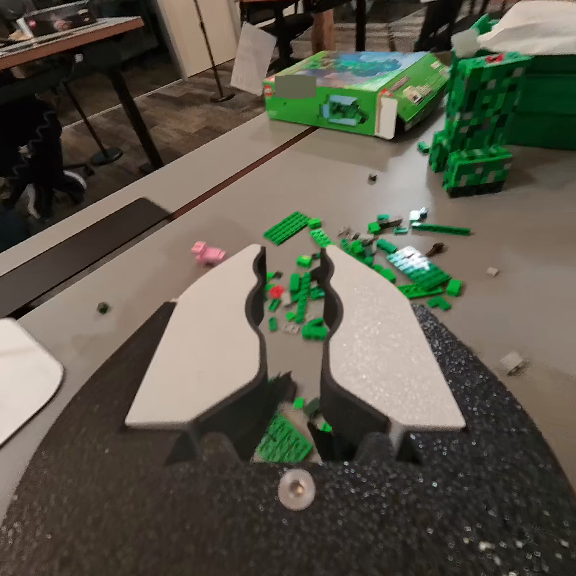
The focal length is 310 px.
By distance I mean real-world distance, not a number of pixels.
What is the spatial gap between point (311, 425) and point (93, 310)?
0.291m

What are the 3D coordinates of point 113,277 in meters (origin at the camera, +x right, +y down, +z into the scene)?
(-0.227, -0.016, 0.415)

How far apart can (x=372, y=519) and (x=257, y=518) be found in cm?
1.7

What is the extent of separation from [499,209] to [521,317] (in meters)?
0.167

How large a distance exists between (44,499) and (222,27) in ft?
16.261

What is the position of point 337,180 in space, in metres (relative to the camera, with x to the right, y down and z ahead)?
(0.079, -0.172, 0.483)

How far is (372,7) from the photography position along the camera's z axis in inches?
167.21

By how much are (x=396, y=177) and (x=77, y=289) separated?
0.469 meters

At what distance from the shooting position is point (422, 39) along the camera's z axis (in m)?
1.732

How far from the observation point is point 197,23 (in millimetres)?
3481

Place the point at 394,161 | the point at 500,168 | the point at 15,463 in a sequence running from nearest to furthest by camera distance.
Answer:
the point at 15,463 < the point at 500,168 < the point at 394,161

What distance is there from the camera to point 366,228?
0.403 meters

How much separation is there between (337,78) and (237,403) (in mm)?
658

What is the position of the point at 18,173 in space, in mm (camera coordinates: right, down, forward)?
(-1088, -471, 1268)

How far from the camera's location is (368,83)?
52.2 cm

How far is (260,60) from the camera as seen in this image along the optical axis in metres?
2.461

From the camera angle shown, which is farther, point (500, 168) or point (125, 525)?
point (500, 168)

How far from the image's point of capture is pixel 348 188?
1.523 feet

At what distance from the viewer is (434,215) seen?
0.397 metres

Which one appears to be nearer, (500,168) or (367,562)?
(367,562)

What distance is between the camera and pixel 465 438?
0.203ft

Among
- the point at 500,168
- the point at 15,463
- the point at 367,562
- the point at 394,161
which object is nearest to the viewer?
the point at 367,562

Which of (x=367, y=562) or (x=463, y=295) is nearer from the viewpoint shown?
(x=367, y=562)
